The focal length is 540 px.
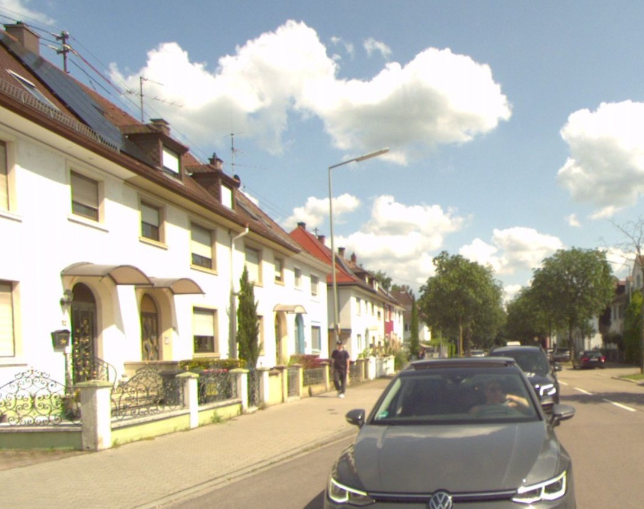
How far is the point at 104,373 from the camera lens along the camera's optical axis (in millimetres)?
15332

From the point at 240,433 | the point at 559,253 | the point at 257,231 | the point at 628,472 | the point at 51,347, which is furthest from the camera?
the point at 559,253

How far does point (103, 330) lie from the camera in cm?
1555

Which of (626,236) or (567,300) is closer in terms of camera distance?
(626,236)

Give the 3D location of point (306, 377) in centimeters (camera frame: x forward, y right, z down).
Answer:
(1732, -38, 382)

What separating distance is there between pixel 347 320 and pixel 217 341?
2017cm

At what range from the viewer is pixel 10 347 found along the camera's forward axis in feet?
42.5

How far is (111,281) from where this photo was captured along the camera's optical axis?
15.8m

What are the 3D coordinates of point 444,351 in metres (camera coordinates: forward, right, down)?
(67.93, 15.84, 12.23)

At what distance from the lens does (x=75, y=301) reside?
15188 millimetres

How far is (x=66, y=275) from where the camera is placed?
14366 millimetres

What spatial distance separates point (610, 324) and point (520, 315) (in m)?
10.5

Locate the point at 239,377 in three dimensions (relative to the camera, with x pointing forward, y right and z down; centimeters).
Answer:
(1283, -173, 278)

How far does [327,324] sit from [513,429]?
29.1 m

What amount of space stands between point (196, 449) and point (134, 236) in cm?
884

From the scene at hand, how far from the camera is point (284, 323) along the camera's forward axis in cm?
2732

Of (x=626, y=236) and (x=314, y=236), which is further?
(x=314, y=236)

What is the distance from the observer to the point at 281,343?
27.2 meters

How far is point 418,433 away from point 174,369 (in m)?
11.2

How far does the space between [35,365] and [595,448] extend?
11.6m

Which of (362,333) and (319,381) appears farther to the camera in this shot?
(362,333)

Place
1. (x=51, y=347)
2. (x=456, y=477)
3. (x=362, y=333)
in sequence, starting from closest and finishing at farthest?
(x=456, y=477) → (x=51, y=347) → (x=362, y=333)

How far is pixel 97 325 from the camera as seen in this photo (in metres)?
15.5
